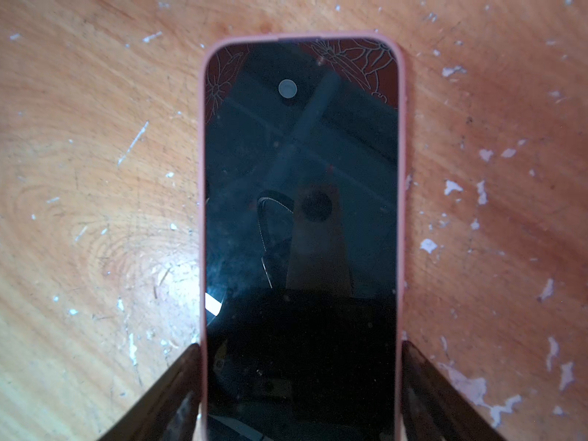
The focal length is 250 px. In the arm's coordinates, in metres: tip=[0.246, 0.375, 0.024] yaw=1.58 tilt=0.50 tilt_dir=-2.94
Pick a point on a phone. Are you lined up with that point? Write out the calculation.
Phone: pixel (303, 127)
Going straight down, the gripper lands at: (303, 356)
Gap right in the image ≈ 0.000 m
Gap up in the image ≈ 0.082 m
Image right, in the arm's axes = (cos(yaw), sin(yaw)) = (cos(1.58), sin(1.58)) = (-0.009, 1.000)
Image up, in the arm's axes = (-sin(yaw), cos(yaw)) = (-1.000, -0.009)
Move = gap right · image right + gap up · image up = 0.000 · (-0.009, 1.000) + 0.082 · (-1.000, -0.009) = (-0.082, -0.001) m
New position = tip + move = (0.246, 0.375) + (-0.082, -0.001) = (0.164, 0.374) m
Distance to move = √((-0.082)² + (-0.001)²) = 0.082 m
Lined up (within 0.02 m)? 0.082 ≥ 0.02, so no
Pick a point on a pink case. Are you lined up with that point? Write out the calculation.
Pink case: pixel (362, 34)
Going straight down, the gripper lands at: (303, 356)
Gap right in the image ≈ 0.022 m
Gap up in the image ≈ 0.118 m
Image right, in the arm's axes = (cos(yaw), sin(yaw)) = (cos(1.58), sin(1.58)) = (-0.009, 1.000)
Image up, in the arm's axes = (-sin(yaw), cos(yaw)) = (-1.000, -0.009)
Move = gap right · image right + gap up · image up = 0.022 · (-0.009, 1.000) + 0.118 · (-1.000, -0.009) = (-0.118, 0.021) m
New position = tip + move = (0.246, 0.375) + (-0.118, 0.021) = (0.128, 0.396) m
Distance to move = √((-0.118)² + 0.021²) = 0.120 m
Lined up (within 0.02 m)? 0.120 ≥ 0.02, so no
